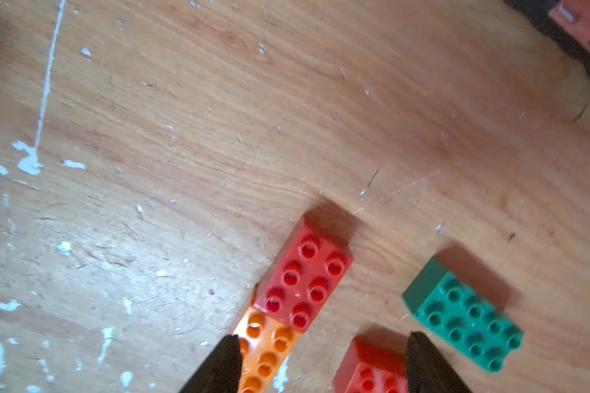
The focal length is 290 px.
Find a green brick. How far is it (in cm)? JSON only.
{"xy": [448, 307], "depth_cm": 16.4}
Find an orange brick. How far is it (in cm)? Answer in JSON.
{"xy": [268, 339], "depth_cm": 15.7}
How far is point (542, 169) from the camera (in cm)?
17.6
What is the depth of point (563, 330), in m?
0.196
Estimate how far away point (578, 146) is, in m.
0.175
